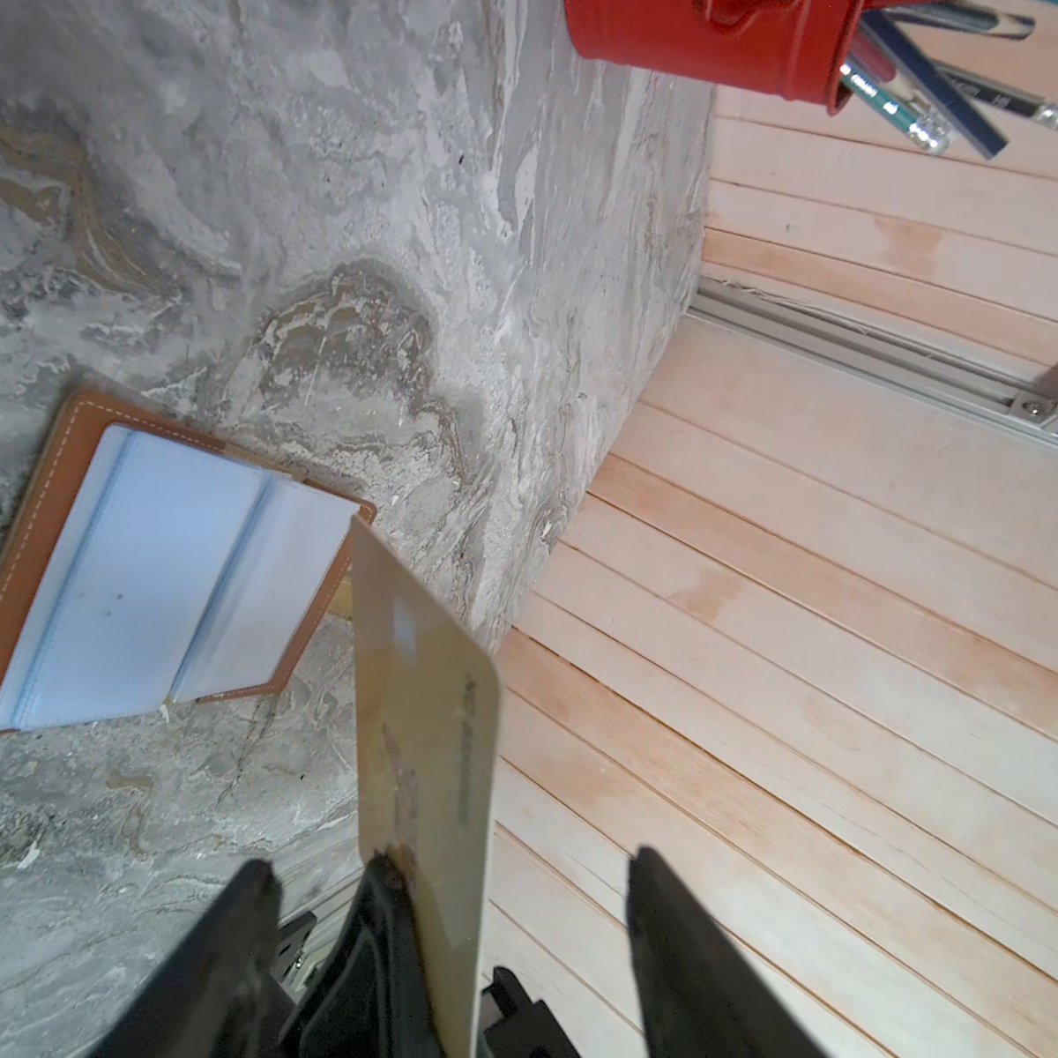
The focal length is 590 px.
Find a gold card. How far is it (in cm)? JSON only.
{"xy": [450, 711], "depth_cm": 9.0}
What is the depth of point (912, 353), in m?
0.637
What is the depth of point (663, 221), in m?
0.481
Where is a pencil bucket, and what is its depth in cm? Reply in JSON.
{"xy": [762, 46], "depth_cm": 22.5}
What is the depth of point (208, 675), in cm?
24.9
